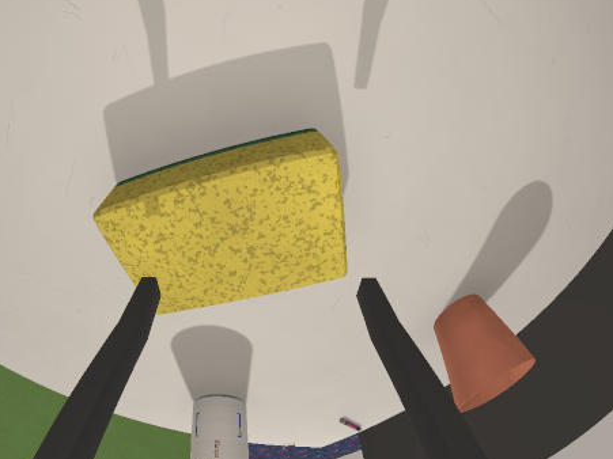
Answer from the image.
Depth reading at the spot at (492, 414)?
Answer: 424 millimetres
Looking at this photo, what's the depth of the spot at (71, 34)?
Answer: 81 millimetres
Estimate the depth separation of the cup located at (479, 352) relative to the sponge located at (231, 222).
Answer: 81 millimetres
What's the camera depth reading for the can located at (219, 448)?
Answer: 221 millimetres
